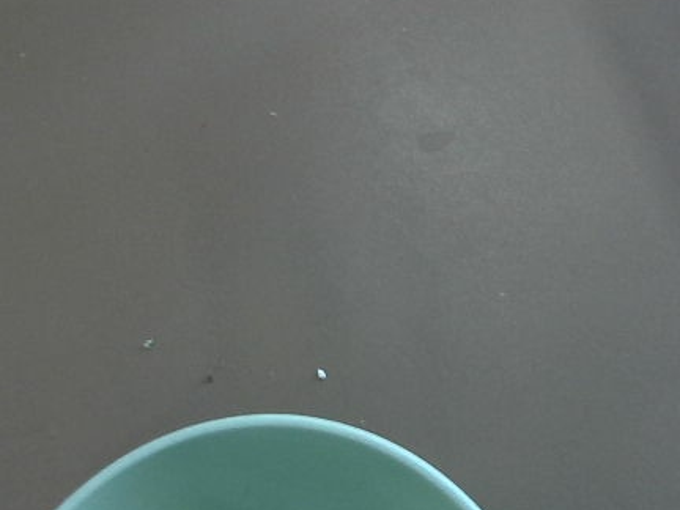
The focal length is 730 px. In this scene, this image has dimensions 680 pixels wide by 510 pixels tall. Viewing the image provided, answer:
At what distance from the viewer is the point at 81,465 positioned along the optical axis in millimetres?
235

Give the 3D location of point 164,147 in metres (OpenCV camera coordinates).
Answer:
(-0.065, -0.040, 0.280)

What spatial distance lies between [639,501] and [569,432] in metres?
0.027

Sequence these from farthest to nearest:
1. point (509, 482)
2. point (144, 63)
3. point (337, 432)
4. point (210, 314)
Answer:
point (144, 63), point (210, 314), point (509, 482), point (337, 432)

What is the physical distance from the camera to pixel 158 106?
28.8cm

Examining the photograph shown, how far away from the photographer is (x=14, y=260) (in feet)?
0.891

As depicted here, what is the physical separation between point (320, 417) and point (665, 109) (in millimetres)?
156

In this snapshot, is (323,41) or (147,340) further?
(323,41)

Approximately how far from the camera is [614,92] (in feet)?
0.828

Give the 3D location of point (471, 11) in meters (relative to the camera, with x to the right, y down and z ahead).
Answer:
(0.050, -0.092, 0.278)

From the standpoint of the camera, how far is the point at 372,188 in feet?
0.839

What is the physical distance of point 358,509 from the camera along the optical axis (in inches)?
7.60

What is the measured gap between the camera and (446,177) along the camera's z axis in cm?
25.2

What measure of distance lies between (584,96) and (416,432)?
0.431 feet

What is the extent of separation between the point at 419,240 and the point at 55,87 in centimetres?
16.2

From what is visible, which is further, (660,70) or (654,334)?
(660,70)

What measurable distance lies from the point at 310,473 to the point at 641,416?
0.324 feet

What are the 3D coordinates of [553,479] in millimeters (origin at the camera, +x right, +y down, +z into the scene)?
(62, 65, 204)

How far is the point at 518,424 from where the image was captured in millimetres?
213

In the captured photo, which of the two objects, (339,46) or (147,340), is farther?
(339,46)

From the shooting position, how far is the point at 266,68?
0.286 m

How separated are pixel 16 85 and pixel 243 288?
0.448ft

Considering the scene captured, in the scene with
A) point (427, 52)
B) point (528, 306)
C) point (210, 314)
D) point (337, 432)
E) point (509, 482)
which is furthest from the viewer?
point (427, 52)
